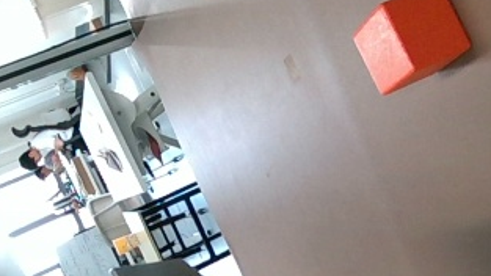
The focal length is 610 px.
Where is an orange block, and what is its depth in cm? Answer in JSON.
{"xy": [414, 35], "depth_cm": 38.8}
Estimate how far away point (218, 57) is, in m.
0.85
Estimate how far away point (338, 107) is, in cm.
59.7
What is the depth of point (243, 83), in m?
0.81
